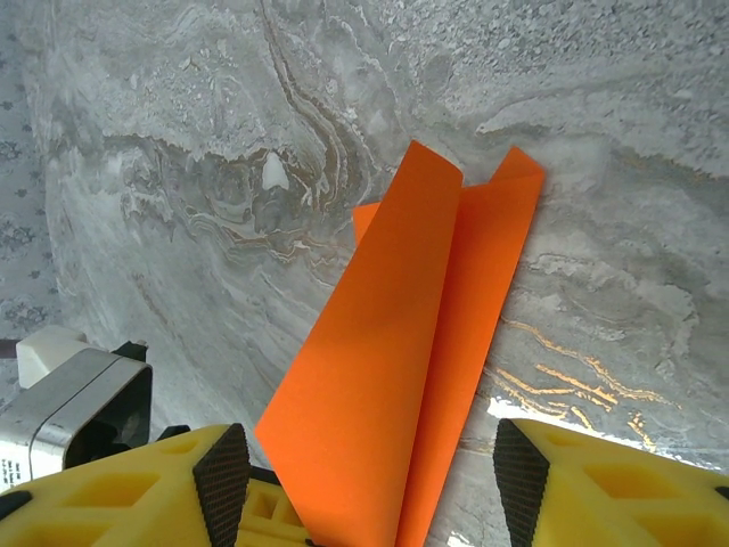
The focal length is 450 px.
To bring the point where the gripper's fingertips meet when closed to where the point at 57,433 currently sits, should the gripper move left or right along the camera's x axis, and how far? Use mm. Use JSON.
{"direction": "left", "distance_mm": 82}

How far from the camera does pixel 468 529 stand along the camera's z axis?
6.37 inches

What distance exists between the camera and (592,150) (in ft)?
0.37

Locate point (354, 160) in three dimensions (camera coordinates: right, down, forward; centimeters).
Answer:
(-0.4, -4.4, 17.3)

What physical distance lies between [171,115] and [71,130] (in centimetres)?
23.9

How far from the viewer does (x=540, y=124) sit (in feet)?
0.40

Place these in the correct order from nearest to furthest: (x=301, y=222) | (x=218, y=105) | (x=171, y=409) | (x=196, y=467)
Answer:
(x=196, y=467)
(x=301, y=222)
(x=218, y=105)
(x=171, y=409)

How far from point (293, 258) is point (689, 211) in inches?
6.11

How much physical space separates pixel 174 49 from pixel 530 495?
0.29 metres

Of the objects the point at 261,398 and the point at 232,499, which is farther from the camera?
the point at 261,398

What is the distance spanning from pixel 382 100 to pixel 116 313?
0.38 m

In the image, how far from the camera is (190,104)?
259mm

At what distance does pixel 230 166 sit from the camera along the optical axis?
0.24 m

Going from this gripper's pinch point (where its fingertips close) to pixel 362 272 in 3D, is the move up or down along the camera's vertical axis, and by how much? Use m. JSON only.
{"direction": "up", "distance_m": 0.036}

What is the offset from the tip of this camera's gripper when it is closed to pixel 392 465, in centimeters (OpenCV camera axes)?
(0.7, 2.4, 4.5)

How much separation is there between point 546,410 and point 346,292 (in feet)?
0.24

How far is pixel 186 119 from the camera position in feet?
0.87

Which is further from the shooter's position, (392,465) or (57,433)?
(392,465)

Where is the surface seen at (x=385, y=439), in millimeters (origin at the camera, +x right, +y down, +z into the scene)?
(6, 49, 132)

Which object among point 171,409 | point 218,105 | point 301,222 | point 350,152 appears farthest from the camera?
point 171,409

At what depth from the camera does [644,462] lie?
0.07 meters

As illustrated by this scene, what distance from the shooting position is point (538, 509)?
7.3 centimetres

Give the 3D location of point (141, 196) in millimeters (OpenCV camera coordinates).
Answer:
(-169, -58, 333)

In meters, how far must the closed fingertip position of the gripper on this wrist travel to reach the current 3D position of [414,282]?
0.04

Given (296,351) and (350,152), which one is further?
(296,351)

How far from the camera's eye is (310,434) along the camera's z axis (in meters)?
0.13

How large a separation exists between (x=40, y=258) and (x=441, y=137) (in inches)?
27.22
